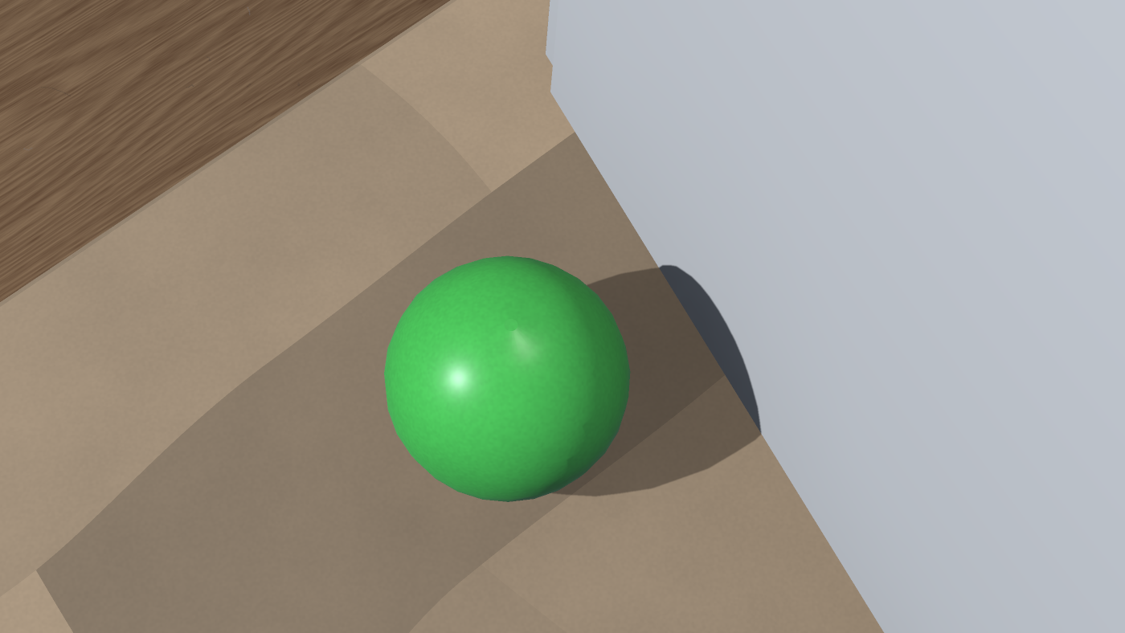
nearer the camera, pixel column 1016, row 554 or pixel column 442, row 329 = pixel column 1016, row 554
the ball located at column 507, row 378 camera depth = 267 mm
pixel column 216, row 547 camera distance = 294 mm
